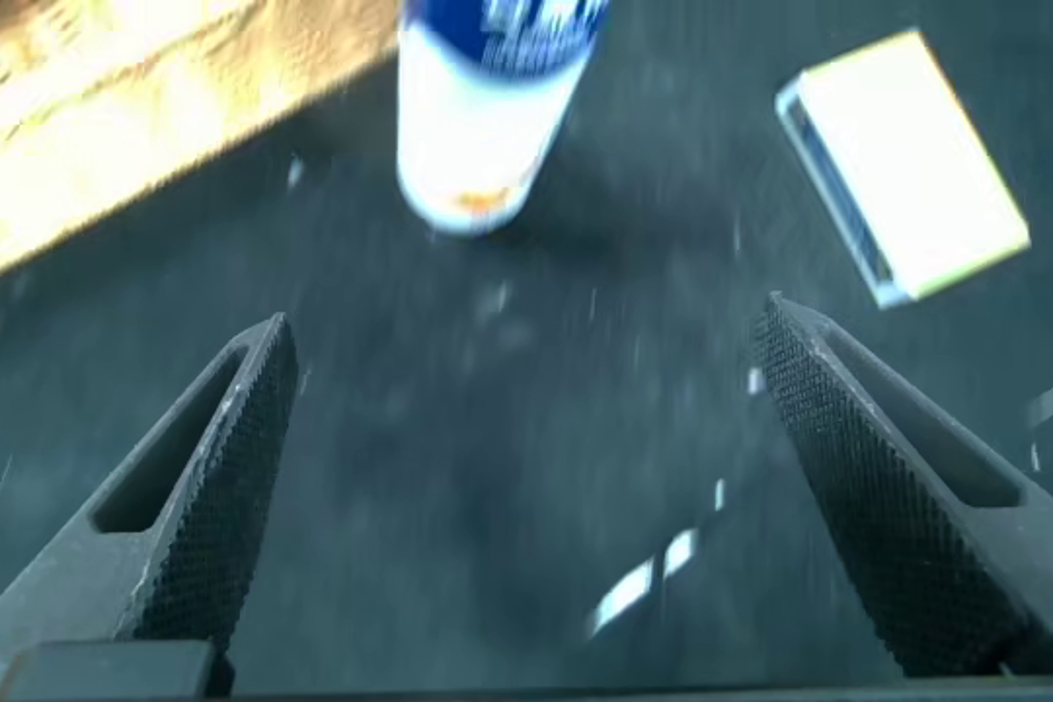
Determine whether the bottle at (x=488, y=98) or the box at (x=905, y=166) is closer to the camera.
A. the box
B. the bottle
B
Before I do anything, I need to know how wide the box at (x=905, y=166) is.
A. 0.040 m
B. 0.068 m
B
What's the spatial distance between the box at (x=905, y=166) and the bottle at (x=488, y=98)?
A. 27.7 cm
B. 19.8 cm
B
